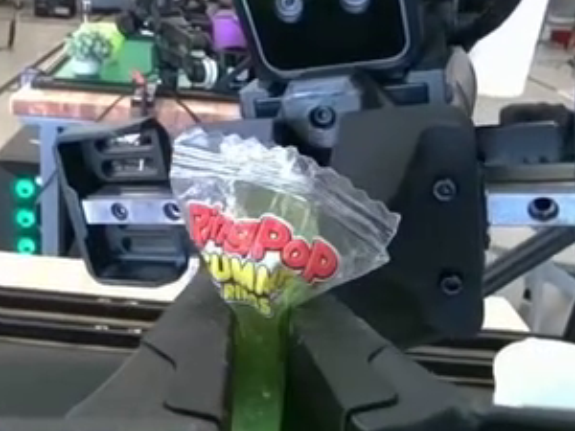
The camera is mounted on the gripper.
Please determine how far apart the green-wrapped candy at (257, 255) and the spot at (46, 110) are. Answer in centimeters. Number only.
168.9

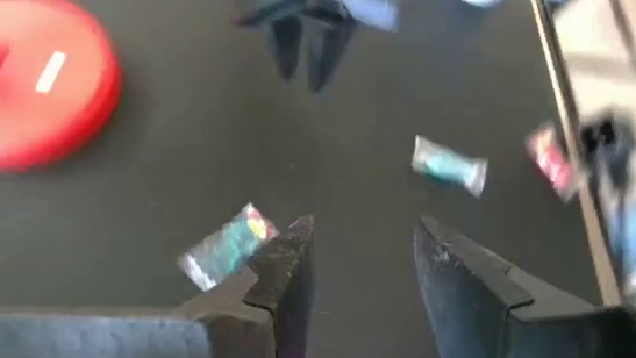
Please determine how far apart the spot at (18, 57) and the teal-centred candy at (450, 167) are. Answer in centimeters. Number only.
38.8

